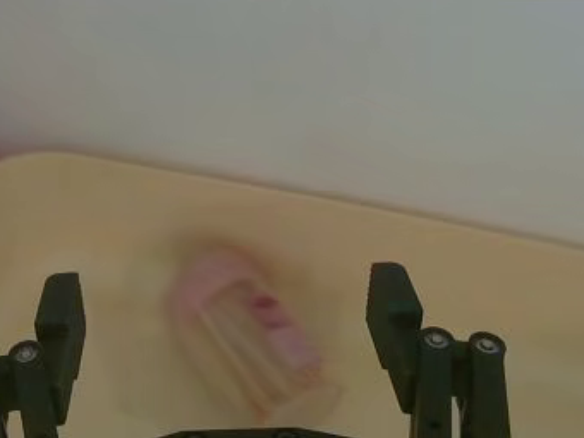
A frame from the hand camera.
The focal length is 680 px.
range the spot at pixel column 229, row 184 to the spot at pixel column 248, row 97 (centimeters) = 4.3
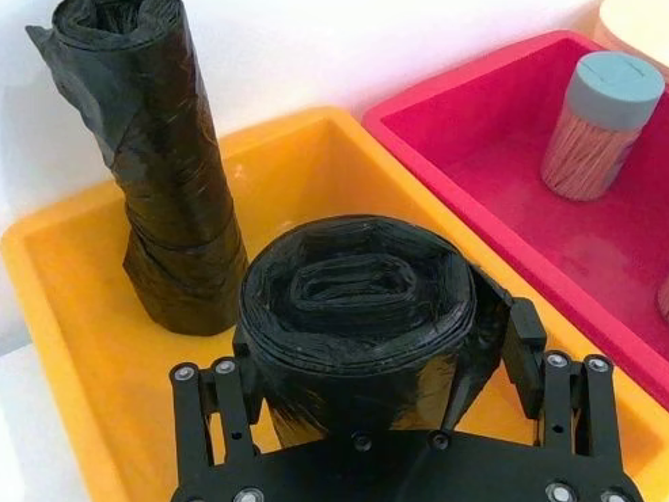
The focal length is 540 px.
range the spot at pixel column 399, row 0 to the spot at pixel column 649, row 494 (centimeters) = 25.5
